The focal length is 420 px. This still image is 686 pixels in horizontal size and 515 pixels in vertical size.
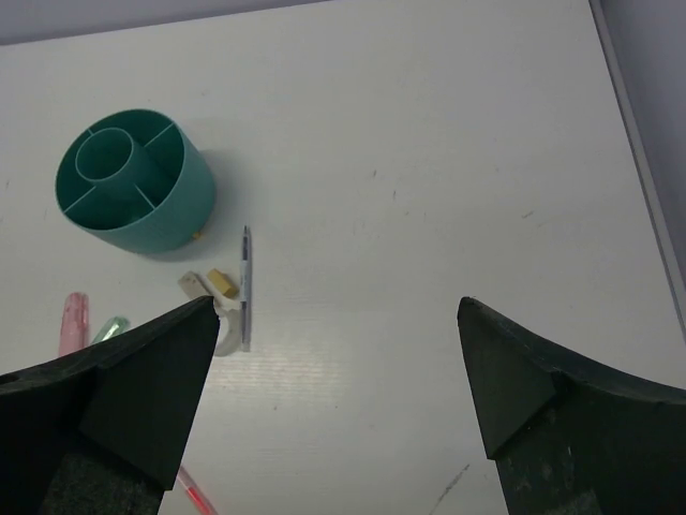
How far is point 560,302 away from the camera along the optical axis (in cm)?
42.2

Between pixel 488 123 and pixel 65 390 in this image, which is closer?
pixel 65 390

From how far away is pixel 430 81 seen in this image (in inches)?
21.02

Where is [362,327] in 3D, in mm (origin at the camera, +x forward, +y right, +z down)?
(440, 11, 76)

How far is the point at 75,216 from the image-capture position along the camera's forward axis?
433mm

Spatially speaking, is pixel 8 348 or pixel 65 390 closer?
pixel 65 390

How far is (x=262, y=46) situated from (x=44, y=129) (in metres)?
0.33

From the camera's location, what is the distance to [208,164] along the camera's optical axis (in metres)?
0.54

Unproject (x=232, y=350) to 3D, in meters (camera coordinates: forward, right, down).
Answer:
(0.450, -0.129, 0.103)

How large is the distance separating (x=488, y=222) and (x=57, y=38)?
2.338 feet

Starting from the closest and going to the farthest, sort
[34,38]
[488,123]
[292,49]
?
[488,123] → [292,49] → [34,38]

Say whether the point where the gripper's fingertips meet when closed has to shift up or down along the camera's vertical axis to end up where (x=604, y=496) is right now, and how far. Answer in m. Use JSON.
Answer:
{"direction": "down", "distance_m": 0.020}

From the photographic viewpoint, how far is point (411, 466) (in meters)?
0.39

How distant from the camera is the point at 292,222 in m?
0.49

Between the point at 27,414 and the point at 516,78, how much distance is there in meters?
0.57

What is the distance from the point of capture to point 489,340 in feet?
0.38

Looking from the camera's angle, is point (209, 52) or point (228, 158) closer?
point (228, 158)

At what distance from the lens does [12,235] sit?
1.773 ft

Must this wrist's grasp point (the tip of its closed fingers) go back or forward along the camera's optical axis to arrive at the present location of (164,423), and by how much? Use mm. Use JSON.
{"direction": "back", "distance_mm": 41}

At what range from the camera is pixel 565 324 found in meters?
0.41

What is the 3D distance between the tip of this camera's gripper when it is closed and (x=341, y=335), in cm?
29.8

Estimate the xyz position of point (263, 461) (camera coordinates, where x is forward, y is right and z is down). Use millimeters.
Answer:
(410, -88, 203)

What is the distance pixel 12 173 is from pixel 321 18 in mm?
481

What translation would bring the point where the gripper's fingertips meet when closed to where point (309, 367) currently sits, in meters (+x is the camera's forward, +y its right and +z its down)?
(0.285, -0.039, 0.097)

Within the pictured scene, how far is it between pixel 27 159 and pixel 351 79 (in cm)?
46.2

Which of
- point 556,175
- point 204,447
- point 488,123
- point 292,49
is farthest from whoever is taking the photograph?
point 292,49

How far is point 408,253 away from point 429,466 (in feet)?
0.69
